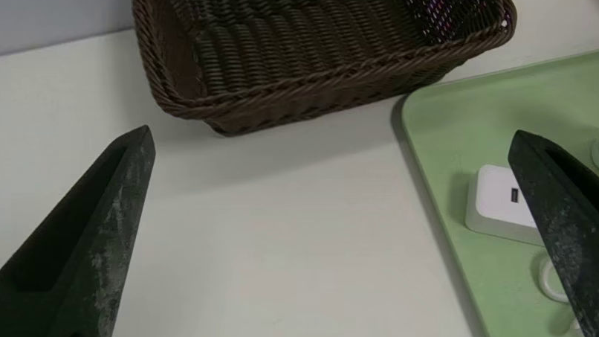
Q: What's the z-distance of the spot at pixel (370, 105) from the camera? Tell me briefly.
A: Roughly 46.7 cm.
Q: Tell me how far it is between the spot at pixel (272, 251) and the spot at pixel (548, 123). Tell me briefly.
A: About 28.2 cm apart.
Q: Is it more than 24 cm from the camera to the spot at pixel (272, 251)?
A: yes
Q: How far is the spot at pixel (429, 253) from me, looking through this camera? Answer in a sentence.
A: Its depth is about 39.4 cm.
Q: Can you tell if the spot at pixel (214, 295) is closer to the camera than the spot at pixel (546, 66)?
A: yes
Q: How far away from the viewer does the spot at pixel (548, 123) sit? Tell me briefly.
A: Somewhere near 44.6 cm.
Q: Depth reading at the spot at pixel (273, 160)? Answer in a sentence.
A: It's about 44.2 cm away.
